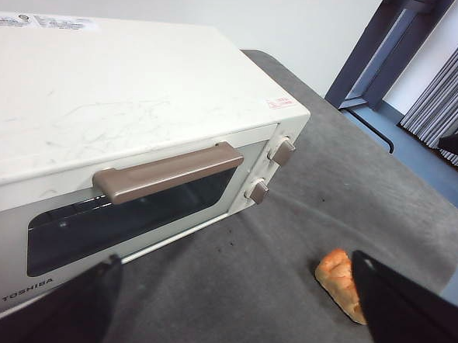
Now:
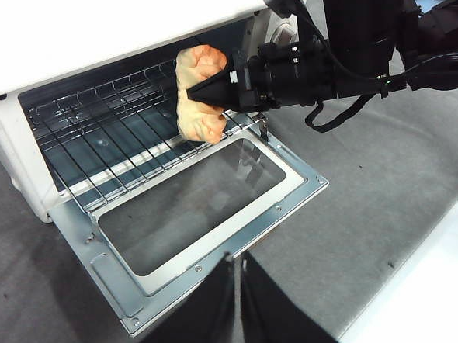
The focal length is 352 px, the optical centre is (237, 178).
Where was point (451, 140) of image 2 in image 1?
[409, 263]
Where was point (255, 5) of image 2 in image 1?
[264, 122]
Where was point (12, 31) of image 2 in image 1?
[11, 110]
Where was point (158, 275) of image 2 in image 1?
out of view
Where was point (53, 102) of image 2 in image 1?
hidden
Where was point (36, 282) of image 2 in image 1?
out of view
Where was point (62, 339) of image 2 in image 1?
out of view
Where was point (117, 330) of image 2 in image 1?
out of view
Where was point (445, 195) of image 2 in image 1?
hidden
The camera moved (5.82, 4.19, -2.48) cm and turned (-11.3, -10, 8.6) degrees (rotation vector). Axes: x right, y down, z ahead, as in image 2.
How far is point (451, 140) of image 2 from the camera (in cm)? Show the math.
Same point in image 1: (409, 263)
Lens distortion: small
Without the rotation = (409, 263) rotated by (11.3, 10, -8.6) degrees = (495, 164)
Disparity in x = 495 - 451 = 44 px
Pixels from centre = 495 - 237 = 258 px
Depth = (focal length * move right - pixels from centre * move ahead) / disparity = (352 * 5.82 - 258 * (-2.48)) / 44 = (2048.64 - (-639.84)) / 44 = 2688.48 / 44 = 61.1 cm
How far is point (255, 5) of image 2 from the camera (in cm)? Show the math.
Same point in image 1: (264, 122)
Lens distortion: small
Without the rotation = (264, 122) rotated by (11.3, 10, -8.6) degrees = (315, 36)
Disparity in x = 315 - 255 = 60 px
Pixels from centre = 315 - 237 = 78 px
Depth = (focal length * move right - pixels from centre * move ahead) / disparity = (352 * 5.82 - 78 * (-2.48)) / 60 = (2048.64 - (-193.44)) / 60 = 2242.08 / 60 = 37.4 cm
